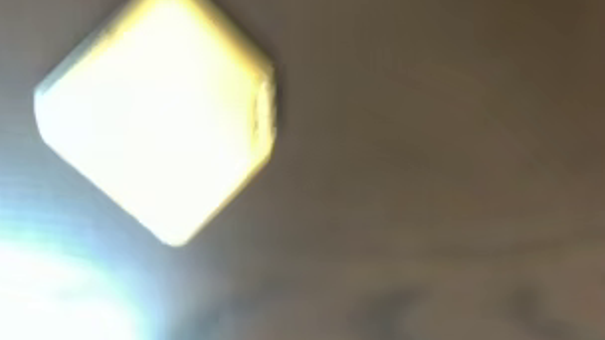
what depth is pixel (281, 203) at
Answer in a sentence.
The depth is 28.6 centimetres.
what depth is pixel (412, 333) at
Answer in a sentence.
The depth is 32.0 centimetres.
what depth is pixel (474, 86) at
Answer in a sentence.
The depth is 29.5 centimetres.
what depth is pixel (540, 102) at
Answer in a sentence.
The depth is 30.5 centimetres.
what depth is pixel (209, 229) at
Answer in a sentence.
The depth is 28.1 centimetres.
